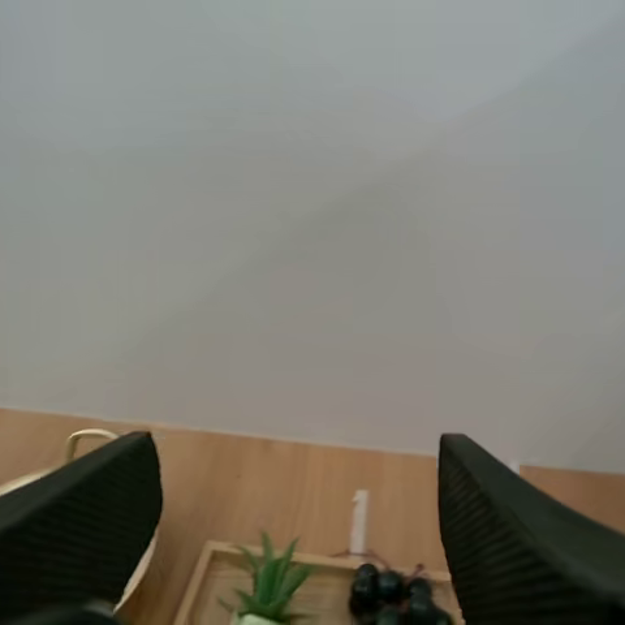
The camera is 16.9 inches above the table.
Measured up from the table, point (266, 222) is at 10.2 inches.
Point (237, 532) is 0.0 inches above the table.
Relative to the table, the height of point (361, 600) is 1.7 inches.
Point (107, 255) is 8.5 inches above the table.
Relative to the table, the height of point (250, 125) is 13.4 inches.
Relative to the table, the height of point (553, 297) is 8.3 inches.
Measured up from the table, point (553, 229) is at 10.8 inches.
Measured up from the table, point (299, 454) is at 0.0 inches.
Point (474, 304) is 7.7 inches above the table.
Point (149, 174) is 11.6 inches above the table.
